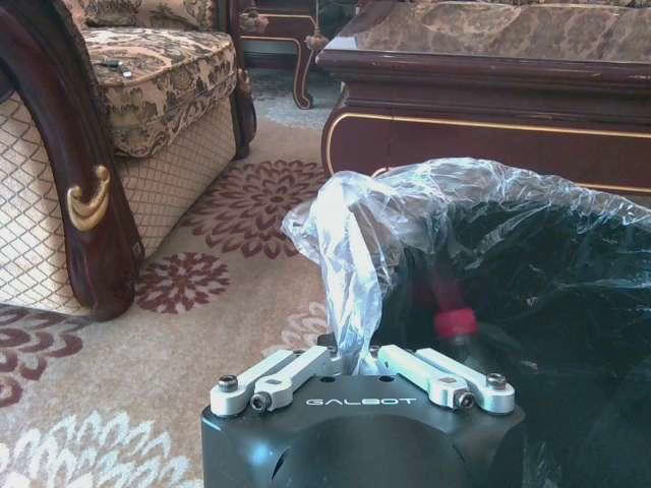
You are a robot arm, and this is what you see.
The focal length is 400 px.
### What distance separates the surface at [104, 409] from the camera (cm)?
68 cm

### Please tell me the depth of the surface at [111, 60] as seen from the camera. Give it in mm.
781 mm

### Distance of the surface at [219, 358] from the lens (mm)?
771 mm

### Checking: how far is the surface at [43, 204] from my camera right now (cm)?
66 cm

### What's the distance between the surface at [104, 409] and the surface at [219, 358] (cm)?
21 cm

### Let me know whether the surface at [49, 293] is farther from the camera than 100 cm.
no

